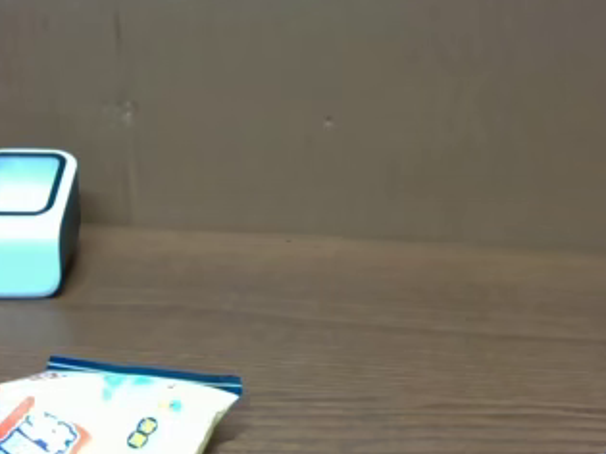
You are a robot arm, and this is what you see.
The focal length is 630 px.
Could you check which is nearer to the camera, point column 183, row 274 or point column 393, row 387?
Closer: point column 393, row 387
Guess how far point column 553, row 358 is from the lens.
Point column 553, row 358 sits about 463 mm away.
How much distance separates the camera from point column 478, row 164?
Looks like 619 mm.
